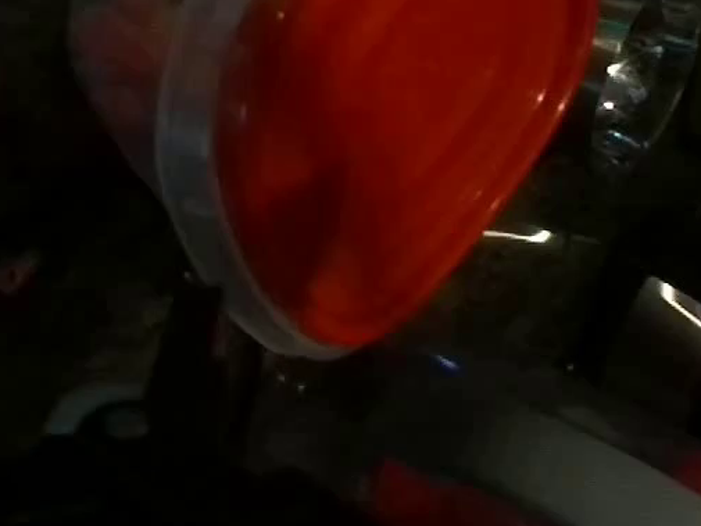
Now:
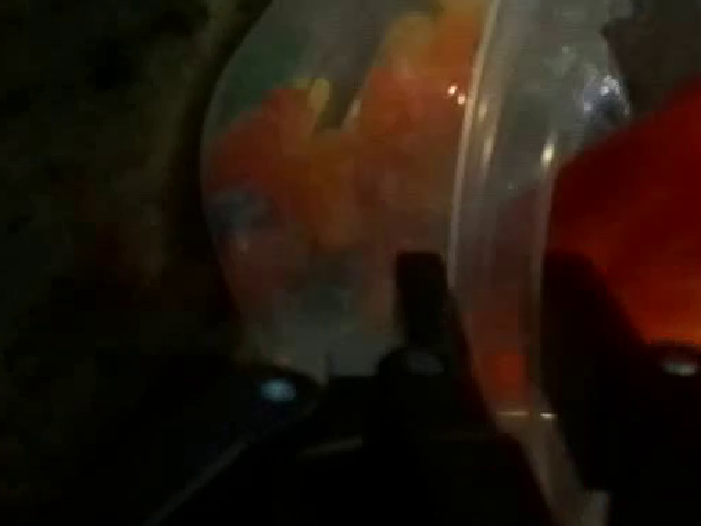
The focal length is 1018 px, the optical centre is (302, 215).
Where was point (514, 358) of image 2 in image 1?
[216, 213]
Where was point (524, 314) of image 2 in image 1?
[220, 186]
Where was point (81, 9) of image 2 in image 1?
out of view
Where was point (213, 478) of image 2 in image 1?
on the gripper
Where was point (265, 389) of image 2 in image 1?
on the gripper
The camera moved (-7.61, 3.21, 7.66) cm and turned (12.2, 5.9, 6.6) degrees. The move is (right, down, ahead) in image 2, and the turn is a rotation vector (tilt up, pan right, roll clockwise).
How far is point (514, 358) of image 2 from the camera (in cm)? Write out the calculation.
Match in image 1: (216, 213)
Lens distortion: small
Without the rotation = (216, 213) rotated by (-12.2, -5.9, -6.6) degrees = (119, 451)
Disparity in x = 119 − 514 = -395 px
Pixels from centre = 119 − 302 = -183 px
Depth = (focal length × move right − pixels from centre × move ahead) / disparity = (1018 × (-7.61) − (-183) × 7.66) / (-395) = (-7746.98 − (-1401.78)) / (-395) = -6345.2 / (-395) = 16.1 cm
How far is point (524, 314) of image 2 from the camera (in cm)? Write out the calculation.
Match in image 1: (220, 186)
Lens distortion: small
Without the rotation = (220, 186) rotated by (-12.2, -5.9, -6.6) degrees = (120, 422)
Disparity in x = 120 − 524 = -404 px
Pixels from centre = 120 − 302 = -182 px
Depth = (focal length × move right − pixels from centre × move ahead) / disparity = (1018 × (-7.61) − (-182) × 7.66) / (-404) = (-7746.98 − (-1394.12)) / (-404) = -6352.86 / (-404) = 15.7 cm
